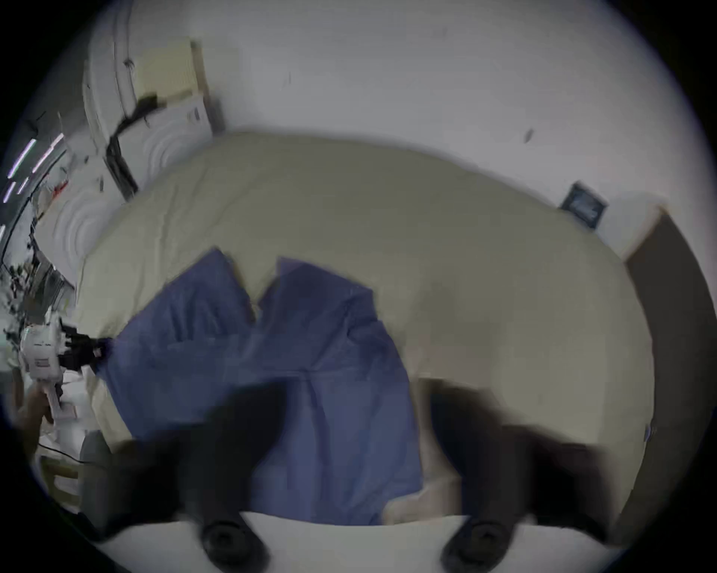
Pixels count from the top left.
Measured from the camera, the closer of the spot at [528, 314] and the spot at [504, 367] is the spot at [504, 367].
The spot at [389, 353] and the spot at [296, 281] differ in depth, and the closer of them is the spot at [389, 353].
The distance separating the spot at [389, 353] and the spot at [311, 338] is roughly 9.0 centimeters.
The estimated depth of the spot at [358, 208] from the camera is 38.1 centimeters.
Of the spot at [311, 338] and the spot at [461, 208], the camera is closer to the spot at [311, 338].
